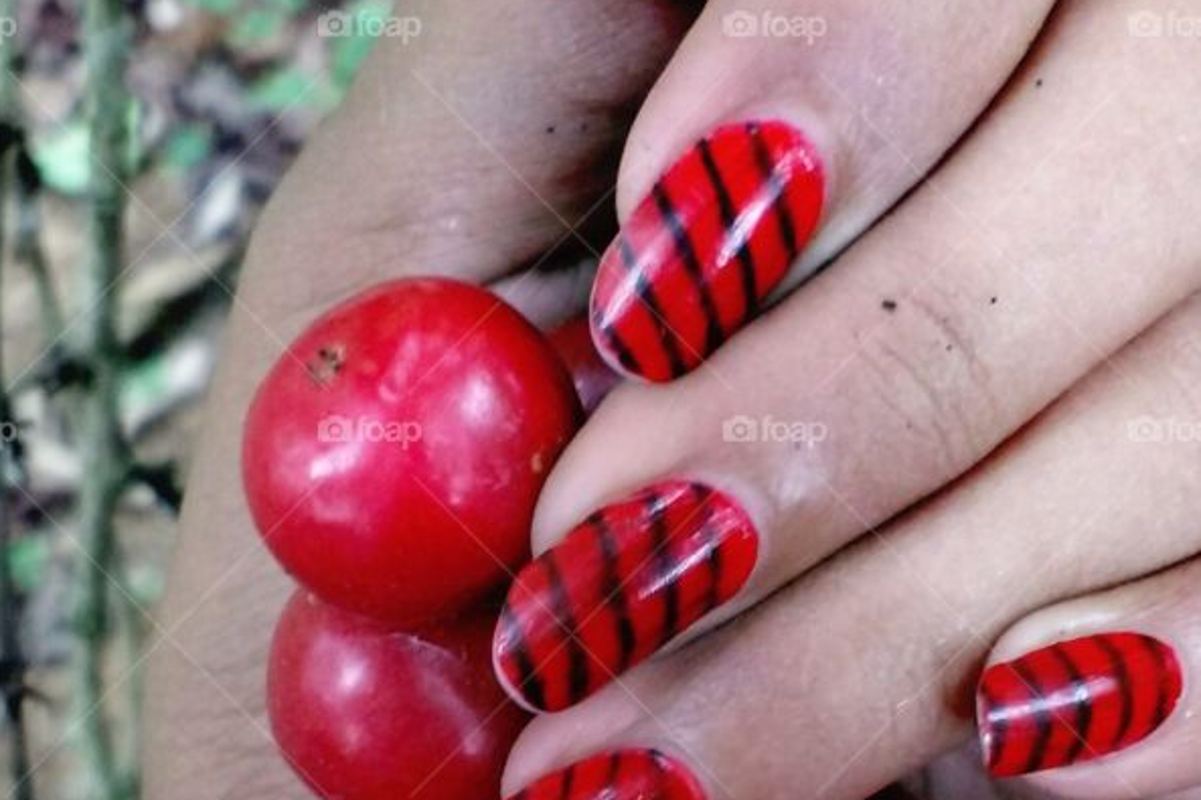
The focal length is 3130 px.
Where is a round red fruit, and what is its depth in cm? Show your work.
Location: (408, 448)
Edges: (325, 598), (495, 296)
Size in the image = √((495 - 325)² + (598 - 296)²) = 347 px
Physical size ≈ 1.9 cm
Depth = focal length · physical size / size in the image = 3130 · 1.9 / 347 = 17.1 cm
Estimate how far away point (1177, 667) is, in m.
0.20
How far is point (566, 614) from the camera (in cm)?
17.5
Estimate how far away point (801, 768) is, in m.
0.19
